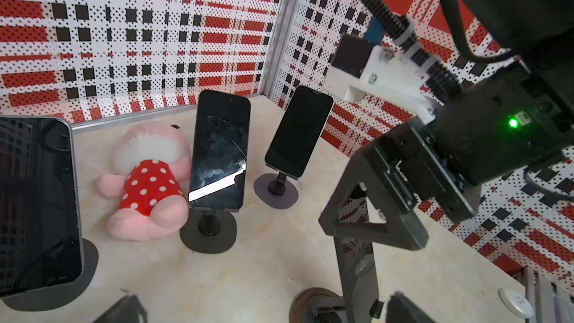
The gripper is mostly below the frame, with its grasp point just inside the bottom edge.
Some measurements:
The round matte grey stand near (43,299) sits 11.7 in from the gripper's fingertips.
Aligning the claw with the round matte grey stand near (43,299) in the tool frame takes 8.9 in left and 5.9 in down.
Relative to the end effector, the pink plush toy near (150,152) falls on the left.
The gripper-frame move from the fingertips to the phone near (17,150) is 7.9 in left, 0.0 in up and 5.4 in forward.
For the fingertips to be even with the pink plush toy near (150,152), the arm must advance 10.8 in.
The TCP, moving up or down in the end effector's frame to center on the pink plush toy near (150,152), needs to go 2.5 in down.
